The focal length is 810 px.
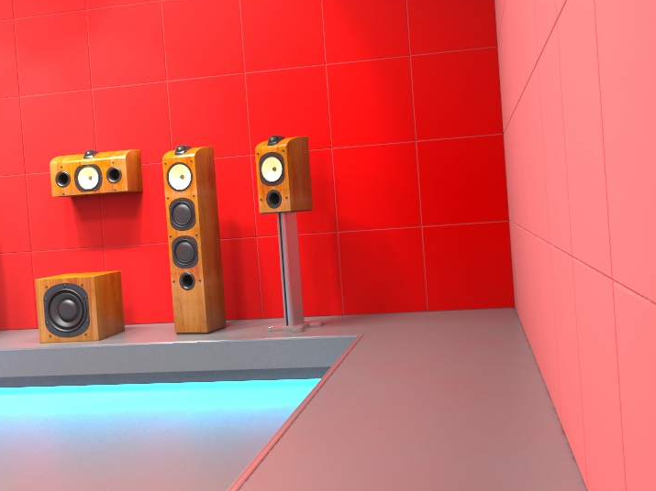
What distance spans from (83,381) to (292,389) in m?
1.28

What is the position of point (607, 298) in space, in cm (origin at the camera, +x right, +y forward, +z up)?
(44, 129, -8)

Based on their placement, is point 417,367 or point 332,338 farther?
point 332,338

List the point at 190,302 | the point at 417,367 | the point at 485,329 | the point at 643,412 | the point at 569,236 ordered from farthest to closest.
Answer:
the point at 190,302
the point at 485,329
the point at 417,367
the point at 569,236
the point at 643,412

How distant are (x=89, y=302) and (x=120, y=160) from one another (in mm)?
891

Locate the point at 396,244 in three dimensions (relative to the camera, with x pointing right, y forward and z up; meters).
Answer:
(0.40, 4.79, 0.01)

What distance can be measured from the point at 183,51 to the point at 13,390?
223 centimetres

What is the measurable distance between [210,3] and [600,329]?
4.05 metres

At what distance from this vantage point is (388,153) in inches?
188

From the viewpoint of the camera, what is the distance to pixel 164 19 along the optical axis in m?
4.96

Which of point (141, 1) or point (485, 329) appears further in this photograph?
point (141, 1)

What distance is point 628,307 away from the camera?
3.67 feet

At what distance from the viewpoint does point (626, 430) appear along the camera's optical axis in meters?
1.21

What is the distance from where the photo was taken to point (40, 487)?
9.20 feet

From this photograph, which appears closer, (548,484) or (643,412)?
(643,412)

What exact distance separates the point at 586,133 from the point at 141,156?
158 inches

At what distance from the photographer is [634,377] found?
111cm

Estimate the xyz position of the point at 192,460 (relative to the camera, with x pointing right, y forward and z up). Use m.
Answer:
(-0.50, 3.01, -0.79)

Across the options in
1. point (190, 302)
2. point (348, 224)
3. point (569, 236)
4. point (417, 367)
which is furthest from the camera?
point (348, 224)

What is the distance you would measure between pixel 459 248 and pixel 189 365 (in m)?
1.68

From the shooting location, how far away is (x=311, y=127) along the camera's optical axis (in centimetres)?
484

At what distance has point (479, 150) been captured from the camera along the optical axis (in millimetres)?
4678

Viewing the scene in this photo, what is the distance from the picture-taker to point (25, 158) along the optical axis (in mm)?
5177
